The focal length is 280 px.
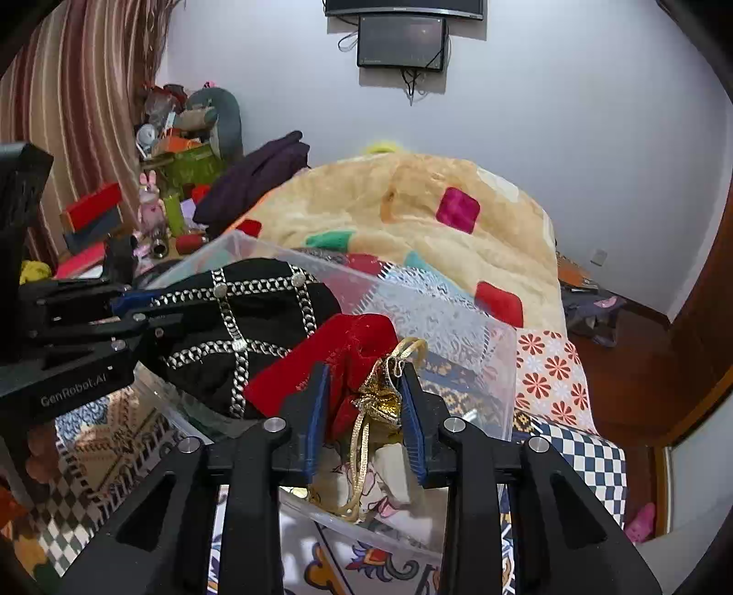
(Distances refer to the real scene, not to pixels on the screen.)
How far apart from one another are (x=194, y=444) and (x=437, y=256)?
17.50 inches

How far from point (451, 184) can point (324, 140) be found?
1.071 metres

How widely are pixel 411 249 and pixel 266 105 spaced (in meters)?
1.482

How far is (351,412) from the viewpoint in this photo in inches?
4.32

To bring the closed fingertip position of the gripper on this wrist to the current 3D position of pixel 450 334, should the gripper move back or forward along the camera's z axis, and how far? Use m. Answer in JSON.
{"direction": "forward", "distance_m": 0.080}

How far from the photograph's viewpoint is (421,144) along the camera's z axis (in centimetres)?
119.3

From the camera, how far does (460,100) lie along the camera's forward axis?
38.69 inches

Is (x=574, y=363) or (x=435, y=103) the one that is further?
(x=435, y=103)

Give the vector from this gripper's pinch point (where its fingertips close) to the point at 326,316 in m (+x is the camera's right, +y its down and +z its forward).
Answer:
(-0.020, -0.029, 0.044)

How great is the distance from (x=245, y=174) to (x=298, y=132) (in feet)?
0.987

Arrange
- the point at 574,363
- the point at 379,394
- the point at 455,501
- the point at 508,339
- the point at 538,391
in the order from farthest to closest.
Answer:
the point at 574,363, the point at 538,391, the point at 508,339, the point at 379,394, the point at 455,501

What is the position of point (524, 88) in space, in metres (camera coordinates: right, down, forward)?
(0.747, -0.966, 0.818)

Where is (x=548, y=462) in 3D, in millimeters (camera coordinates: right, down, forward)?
(50, 42, 54)

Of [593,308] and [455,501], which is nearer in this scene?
[455,501]

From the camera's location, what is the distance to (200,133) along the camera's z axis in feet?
4.225

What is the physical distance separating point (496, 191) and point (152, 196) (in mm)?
1121

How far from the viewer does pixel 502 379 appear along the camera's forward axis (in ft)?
0.521

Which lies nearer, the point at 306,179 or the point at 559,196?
the point at 306,179

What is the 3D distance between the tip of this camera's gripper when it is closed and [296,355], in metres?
0.036

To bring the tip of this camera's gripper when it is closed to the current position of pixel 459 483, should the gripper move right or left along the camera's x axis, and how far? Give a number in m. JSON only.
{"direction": "right", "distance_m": 0.023}

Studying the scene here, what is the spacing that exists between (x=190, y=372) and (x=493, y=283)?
17.88 inches

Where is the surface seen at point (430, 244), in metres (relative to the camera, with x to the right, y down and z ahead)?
(0.125, -0.103, 0.470)

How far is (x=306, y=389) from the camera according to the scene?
9.3 centimetres

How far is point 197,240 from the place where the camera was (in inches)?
30.30

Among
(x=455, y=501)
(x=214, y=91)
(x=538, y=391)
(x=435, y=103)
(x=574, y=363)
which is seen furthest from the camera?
(x=214, y=91)

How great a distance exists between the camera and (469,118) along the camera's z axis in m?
1.025

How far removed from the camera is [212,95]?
1183mm
